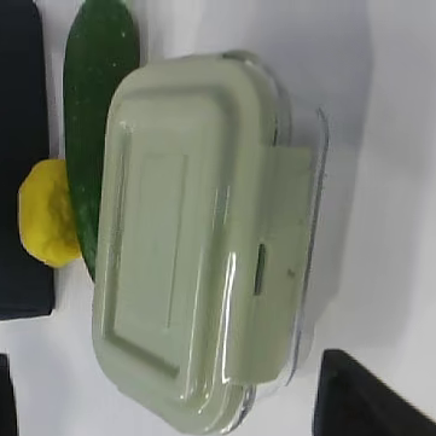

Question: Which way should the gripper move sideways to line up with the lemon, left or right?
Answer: Left

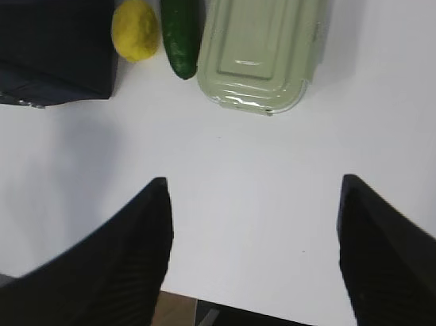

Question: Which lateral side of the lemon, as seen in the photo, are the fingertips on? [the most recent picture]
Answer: Right

